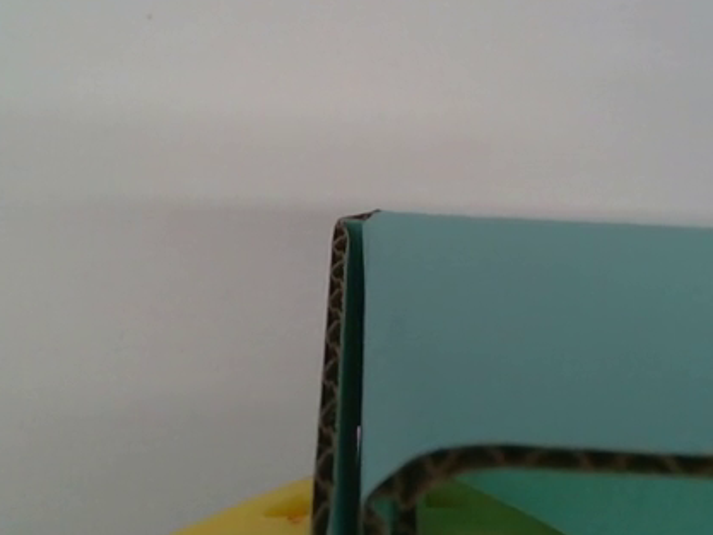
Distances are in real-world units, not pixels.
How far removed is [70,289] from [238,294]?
48 mm

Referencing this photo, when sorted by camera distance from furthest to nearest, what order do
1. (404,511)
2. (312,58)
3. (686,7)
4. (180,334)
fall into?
1. (686,7)
2. (312,58)
3. (180,334)
4. (404,511)

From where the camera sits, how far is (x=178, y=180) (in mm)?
222

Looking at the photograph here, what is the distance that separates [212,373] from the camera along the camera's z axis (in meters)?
0.185

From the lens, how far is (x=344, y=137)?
0.245 meters

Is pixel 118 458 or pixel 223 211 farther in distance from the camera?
pixel 223 211

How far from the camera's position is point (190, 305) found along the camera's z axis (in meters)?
0.197

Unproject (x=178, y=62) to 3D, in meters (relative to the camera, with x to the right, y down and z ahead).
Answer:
(-0.068, -0.078, 0.254)

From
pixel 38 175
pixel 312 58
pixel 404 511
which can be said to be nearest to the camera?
pixel 404 511

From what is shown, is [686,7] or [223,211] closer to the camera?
[223,211]

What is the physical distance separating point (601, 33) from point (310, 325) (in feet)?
0.686

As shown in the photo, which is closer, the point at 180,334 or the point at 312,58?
the point at 180,334

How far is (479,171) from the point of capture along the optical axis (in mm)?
245

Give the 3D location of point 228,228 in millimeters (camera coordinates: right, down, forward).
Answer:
(-41, -13, 214)

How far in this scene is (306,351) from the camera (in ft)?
0.636

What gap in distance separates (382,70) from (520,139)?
6.2 cm

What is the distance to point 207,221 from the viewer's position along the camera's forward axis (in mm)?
214

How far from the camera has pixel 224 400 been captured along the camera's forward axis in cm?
18.2

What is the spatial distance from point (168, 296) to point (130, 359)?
22mm

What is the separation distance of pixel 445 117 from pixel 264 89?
0.070 m

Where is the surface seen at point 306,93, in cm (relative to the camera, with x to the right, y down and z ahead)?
(-1.9, -6.6, 25.5)

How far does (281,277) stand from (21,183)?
0.291 ft

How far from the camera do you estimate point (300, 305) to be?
20.2cm
